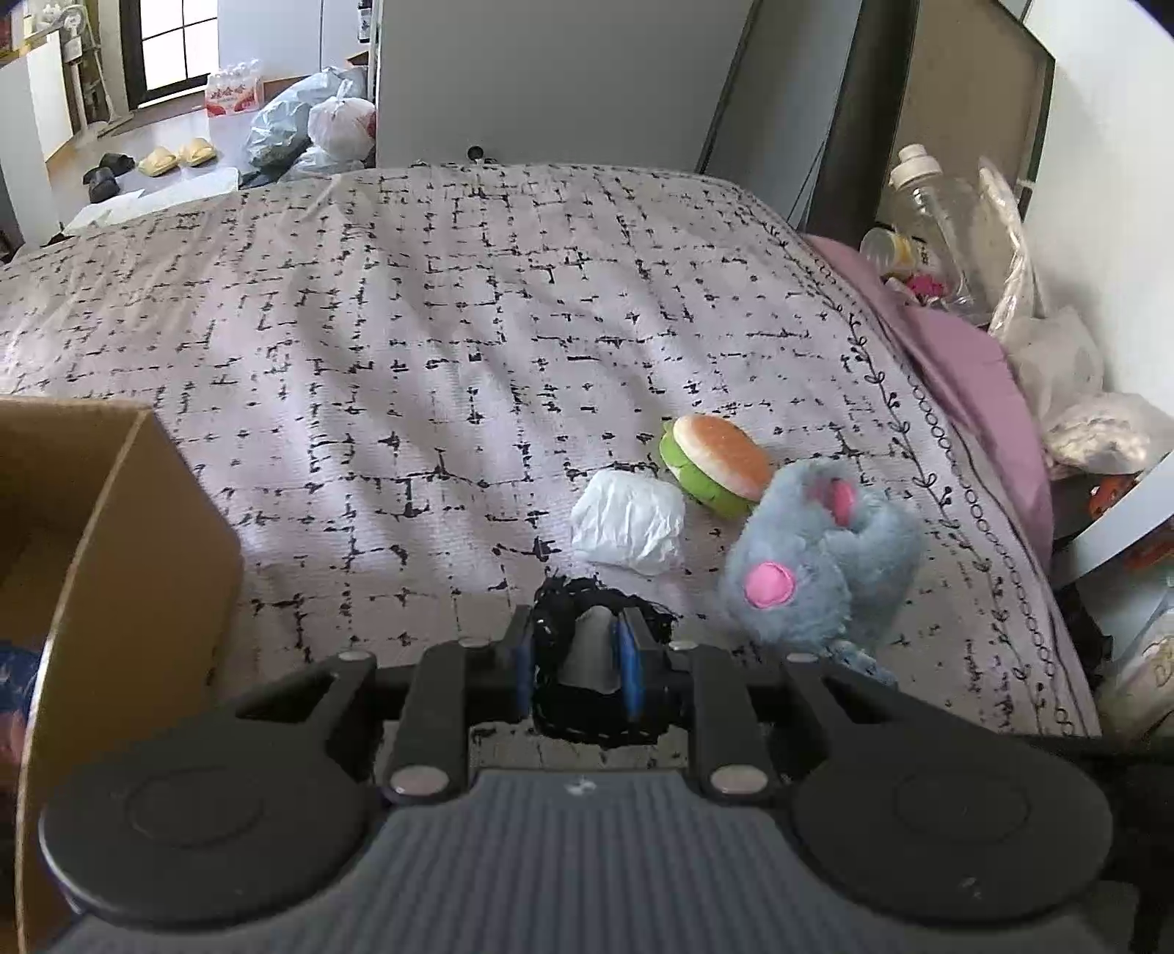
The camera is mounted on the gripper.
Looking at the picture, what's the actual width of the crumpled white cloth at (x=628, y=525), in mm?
44
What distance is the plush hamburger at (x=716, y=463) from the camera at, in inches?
9.3
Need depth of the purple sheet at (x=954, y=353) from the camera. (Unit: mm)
383
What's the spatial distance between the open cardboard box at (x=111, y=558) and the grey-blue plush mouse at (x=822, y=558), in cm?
21.5
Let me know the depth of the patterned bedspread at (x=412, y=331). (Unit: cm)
28.7
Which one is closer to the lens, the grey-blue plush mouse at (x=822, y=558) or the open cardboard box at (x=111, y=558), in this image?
open cardboard box
